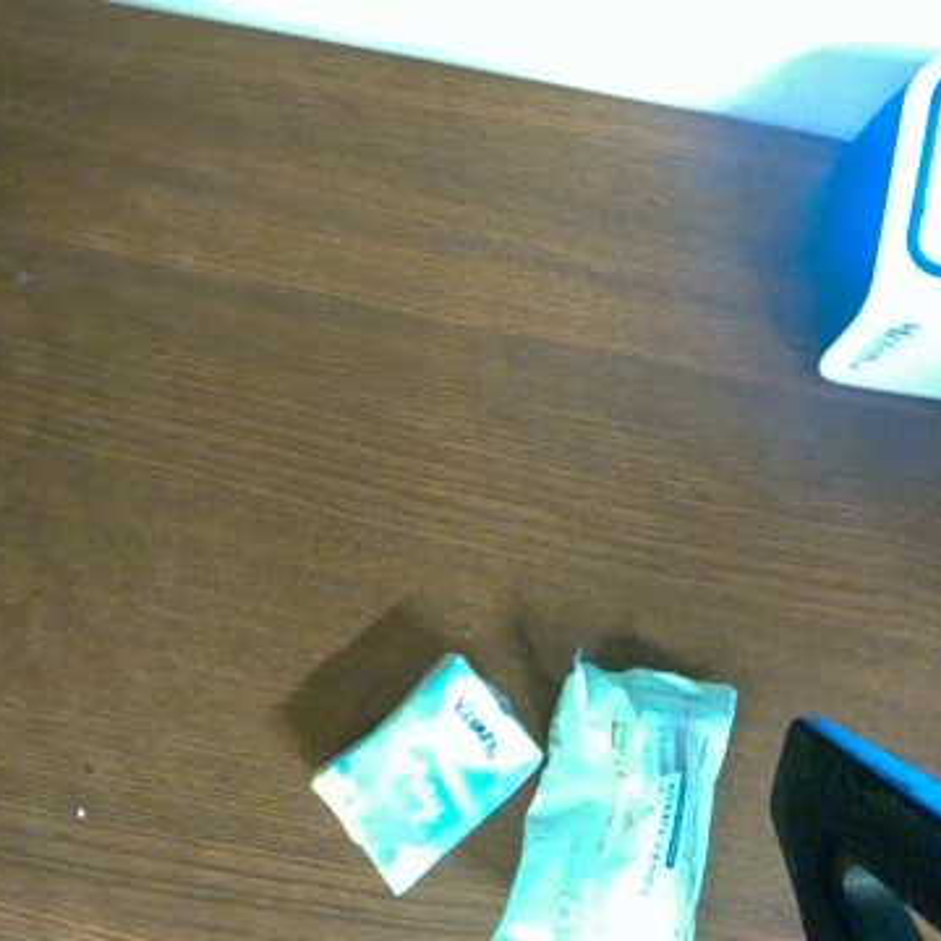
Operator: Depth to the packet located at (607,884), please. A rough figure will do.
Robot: It's roughly 30 centimetres from the lens.
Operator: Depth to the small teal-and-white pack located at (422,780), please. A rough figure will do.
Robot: It's roughly 32 centimetres from the lens.
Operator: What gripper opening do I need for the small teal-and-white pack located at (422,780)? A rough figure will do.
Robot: 5 centimetres or so.
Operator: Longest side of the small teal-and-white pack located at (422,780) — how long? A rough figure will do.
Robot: Somewhere around 8 centimetres.
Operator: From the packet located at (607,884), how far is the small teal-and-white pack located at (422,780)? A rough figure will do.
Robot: Estimated: 7 centimetres.
